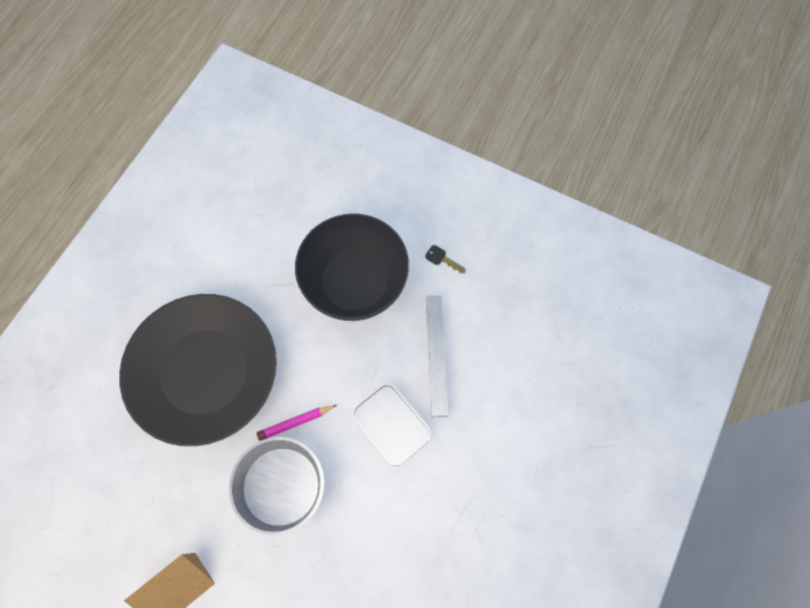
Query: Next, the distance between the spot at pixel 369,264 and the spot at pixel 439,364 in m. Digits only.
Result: 0.140
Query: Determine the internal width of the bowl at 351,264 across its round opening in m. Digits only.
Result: 0.117
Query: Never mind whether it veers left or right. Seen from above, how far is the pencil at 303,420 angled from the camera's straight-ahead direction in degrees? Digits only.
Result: 67
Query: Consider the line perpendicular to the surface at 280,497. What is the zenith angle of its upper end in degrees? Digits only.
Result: 0
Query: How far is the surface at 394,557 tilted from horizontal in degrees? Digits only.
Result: 0
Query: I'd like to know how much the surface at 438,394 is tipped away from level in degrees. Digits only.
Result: 0
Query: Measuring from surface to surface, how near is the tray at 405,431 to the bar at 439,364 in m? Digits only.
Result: 0.010
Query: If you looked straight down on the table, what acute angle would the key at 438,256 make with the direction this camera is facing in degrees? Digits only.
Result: 57
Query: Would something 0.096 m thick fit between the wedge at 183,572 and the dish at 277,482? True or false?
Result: False.
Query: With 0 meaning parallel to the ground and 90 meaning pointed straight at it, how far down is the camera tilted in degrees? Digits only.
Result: 71
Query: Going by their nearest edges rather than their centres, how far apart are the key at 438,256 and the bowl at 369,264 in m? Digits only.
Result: 0.040
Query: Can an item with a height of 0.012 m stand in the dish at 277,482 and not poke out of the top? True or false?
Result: True.
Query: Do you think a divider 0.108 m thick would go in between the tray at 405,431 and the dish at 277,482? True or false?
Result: False.
